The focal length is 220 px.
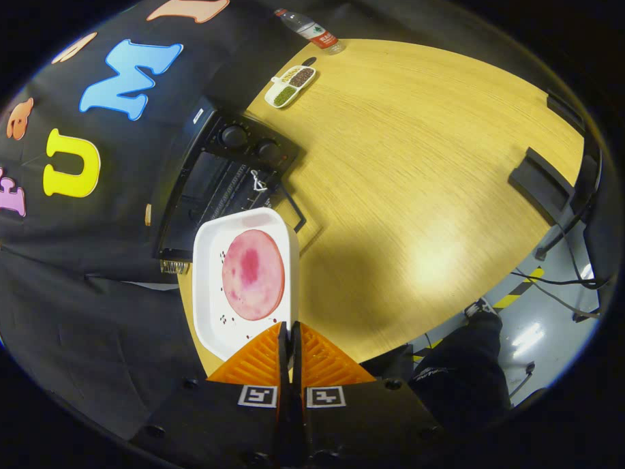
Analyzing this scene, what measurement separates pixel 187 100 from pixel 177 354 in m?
1.077

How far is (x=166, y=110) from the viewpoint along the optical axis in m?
0.481

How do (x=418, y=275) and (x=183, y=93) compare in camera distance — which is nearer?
(x=418, y=275)

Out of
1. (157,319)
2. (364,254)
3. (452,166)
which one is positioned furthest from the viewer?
(157,319)

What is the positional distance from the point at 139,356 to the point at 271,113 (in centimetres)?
107.2

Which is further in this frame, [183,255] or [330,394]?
[183,255]

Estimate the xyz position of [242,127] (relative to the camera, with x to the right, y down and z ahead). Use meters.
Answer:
(-0.099, -0.181, 0.273)

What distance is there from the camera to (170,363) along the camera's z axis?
56.8 centimetres

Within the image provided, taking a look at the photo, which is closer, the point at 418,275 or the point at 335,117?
the point at 418,275

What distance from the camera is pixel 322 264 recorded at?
1.013 feet

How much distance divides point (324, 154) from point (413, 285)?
0.882 feet

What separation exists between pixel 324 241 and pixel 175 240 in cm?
32.8

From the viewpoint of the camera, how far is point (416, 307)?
0.675ft

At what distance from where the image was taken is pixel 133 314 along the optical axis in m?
0.615

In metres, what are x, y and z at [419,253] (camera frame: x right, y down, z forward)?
(0.116, 0.023, 0.217)

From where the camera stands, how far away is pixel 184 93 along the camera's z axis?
46.9 centimetres

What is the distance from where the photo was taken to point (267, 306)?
15.7 centimetres

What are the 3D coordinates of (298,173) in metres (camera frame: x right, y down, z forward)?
(-0.025, -0.126, 0.382)

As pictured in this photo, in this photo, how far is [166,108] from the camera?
474 mm

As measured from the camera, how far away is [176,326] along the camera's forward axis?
2.341 feet

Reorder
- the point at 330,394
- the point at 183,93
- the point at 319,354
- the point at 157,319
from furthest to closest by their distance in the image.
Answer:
the point at 157,319, the point at 183,93, the point at 319,354, the point at 330,394

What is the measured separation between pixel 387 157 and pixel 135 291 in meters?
1.060

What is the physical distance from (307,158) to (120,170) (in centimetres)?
69.4
